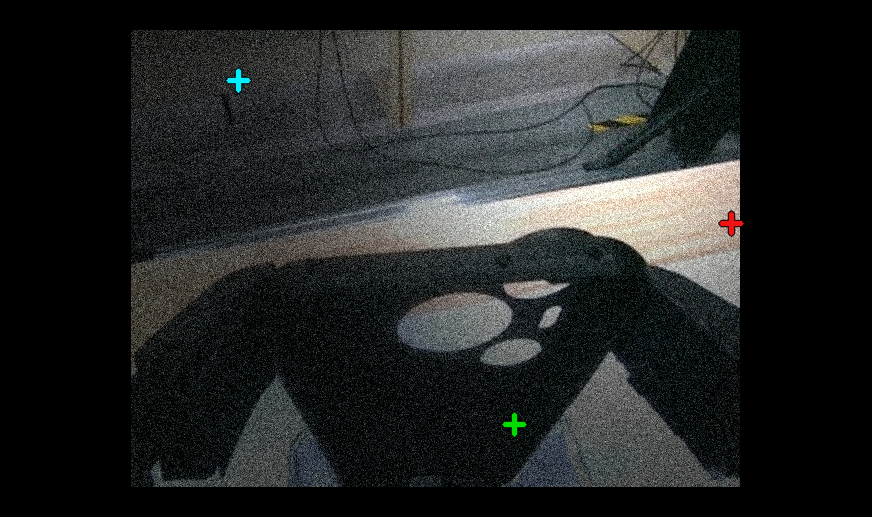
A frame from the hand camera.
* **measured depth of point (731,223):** 353 millimeters
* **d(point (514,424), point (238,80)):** 1325 millimeters
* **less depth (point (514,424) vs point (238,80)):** point (514,424)
